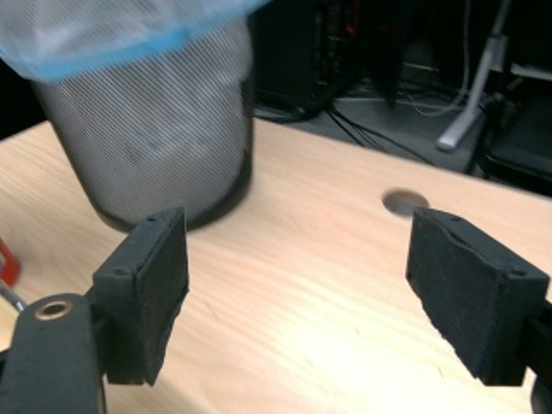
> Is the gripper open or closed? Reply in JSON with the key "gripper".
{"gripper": "open"}
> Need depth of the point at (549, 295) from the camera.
31.6 cm
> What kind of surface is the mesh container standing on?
It is standing on a light wooden tabletop.
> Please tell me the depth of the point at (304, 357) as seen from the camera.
27.8 cm
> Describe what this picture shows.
Two dark gripper fingers are held apart over a light wooden table, with a mesh bin lined with a clear plastic bag at the upper left and cables and dark equipment in the background.
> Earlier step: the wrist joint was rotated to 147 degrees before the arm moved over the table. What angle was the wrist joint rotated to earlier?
The wrist joint was rotated to 147 degrees.
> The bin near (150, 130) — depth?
30.6 cm
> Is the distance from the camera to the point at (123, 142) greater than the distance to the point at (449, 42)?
No
